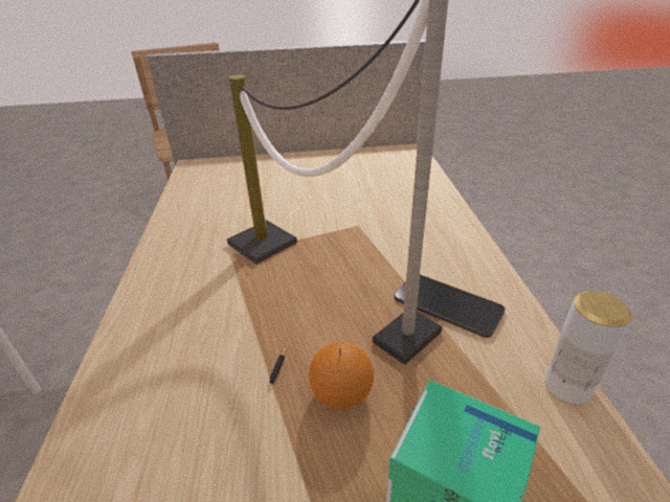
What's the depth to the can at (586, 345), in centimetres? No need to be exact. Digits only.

45

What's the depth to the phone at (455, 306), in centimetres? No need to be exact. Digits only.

63

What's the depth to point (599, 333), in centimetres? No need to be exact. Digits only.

44

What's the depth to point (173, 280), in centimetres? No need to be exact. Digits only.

72

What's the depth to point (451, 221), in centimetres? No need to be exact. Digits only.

84

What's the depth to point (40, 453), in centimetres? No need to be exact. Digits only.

47

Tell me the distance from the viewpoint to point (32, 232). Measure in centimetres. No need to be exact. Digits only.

238

